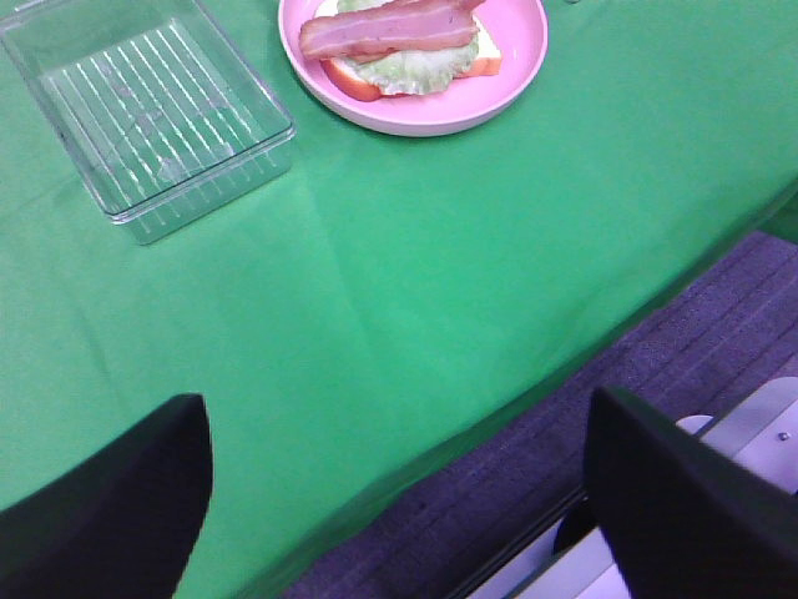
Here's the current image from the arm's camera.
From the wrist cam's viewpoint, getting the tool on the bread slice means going up.
